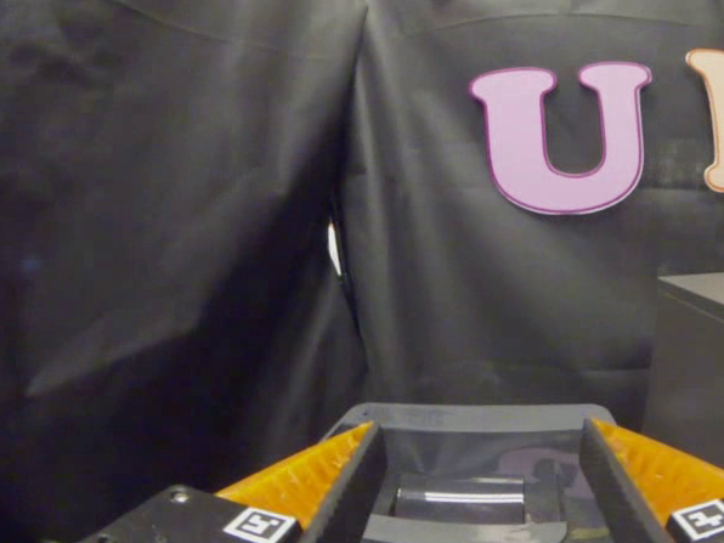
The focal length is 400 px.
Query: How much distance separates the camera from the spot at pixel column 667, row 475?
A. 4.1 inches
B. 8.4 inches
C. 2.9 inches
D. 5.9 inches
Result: C
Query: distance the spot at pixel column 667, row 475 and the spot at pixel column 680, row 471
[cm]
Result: 0.5 centimeters
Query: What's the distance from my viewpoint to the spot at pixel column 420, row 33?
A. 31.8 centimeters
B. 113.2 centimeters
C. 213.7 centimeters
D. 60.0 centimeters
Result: D
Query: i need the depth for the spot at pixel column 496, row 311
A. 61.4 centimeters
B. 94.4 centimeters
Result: A
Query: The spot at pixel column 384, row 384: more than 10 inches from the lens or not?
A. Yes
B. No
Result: A
